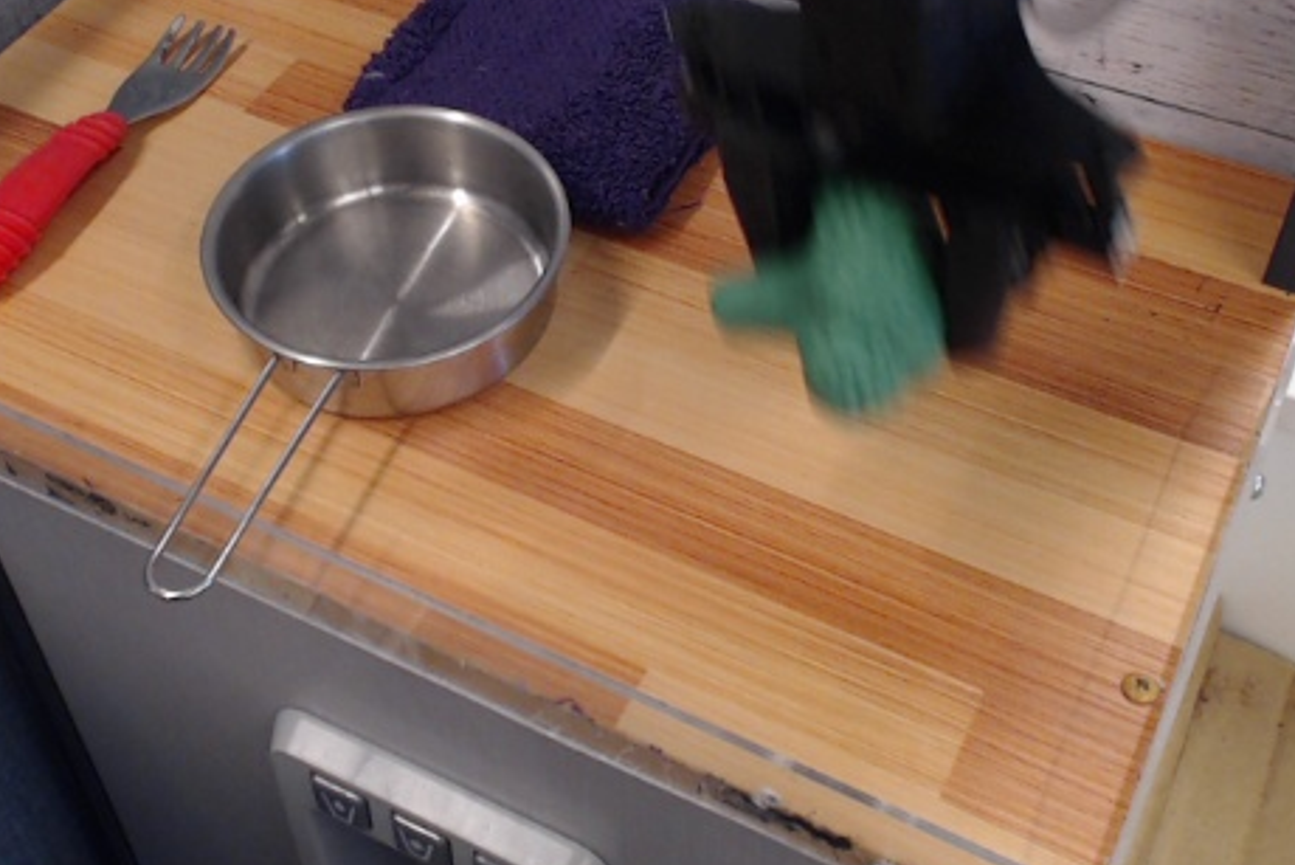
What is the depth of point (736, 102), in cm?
37.0
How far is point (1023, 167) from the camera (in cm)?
34.3
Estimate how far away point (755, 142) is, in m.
0.37
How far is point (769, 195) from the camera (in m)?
0.38
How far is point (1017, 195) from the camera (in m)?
0.34
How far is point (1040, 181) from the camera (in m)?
0.34
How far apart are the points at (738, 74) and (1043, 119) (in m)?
0.07
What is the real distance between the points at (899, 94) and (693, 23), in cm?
5.4
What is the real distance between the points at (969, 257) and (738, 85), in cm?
6.1
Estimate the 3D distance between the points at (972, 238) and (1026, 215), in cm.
1.3
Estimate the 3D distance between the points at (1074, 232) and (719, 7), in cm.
8.9
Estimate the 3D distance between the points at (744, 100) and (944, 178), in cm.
4.7
